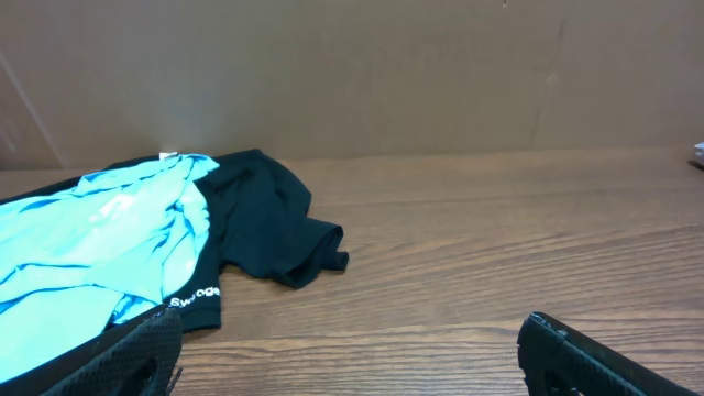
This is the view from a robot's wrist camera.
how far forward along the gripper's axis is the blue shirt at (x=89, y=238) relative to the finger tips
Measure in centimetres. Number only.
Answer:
24.1
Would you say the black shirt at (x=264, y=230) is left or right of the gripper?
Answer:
left
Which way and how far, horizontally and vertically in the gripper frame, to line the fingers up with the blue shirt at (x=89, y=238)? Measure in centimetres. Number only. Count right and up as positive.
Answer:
[-27.5, -12.7]
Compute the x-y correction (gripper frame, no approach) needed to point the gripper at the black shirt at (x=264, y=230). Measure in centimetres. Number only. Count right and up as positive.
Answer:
[-9.8, -13.3]
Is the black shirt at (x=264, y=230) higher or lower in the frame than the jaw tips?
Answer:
higher
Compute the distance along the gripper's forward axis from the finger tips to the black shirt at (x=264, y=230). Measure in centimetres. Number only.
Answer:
26.8
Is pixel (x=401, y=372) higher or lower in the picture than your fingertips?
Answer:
lower
